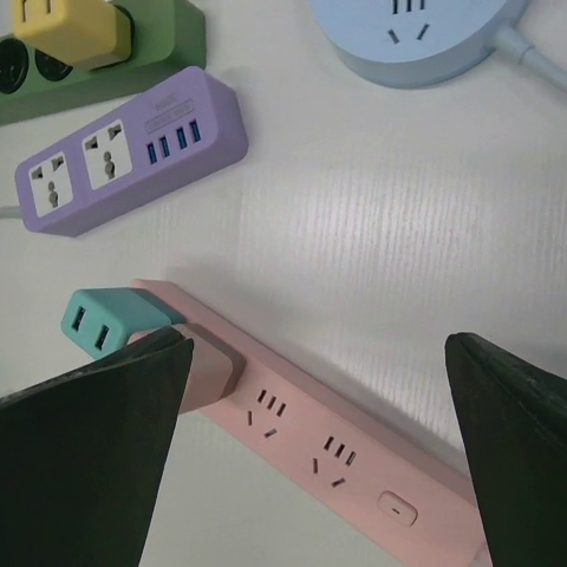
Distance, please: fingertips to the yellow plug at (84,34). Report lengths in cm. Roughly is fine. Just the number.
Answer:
21
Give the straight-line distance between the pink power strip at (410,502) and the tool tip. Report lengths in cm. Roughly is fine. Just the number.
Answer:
11
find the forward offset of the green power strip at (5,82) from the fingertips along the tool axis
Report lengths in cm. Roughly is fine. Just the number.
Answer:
22
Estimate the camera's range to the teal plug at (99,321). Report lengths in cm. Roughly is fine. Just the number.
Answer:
22
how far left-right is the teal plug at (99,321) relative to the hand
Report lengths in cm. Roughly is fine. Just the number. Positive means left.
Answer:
+10
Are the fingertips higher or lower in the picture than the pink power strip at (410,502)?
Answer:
higher
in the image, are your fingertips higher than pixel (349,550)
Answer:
yes
